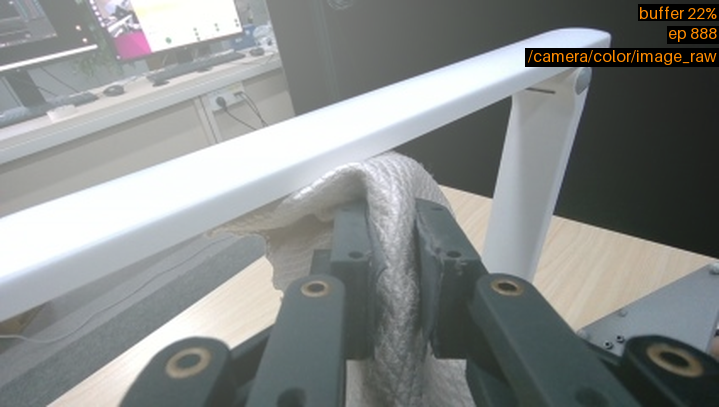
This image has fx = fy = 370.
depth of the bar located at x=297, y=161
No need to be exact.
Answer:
9cm
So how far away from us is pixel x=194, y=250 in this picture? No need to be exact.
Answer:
176cm
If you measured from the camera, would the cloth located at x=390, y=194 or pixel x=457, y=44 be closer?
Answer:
The cloth located at x=390, y=194
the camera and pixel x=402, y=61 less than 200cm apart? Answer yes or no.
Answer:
Yes
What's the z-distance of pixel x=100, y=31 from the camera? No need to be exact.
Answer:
153cm
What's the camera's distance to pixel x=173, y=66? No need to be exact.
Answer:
174cm
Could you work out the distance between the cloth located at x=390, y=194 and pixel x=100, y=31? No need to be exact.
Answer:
195cm
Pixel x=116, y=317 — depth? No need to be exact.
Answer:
144cm
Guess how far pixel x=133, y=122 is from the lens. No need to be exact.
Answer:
135cm
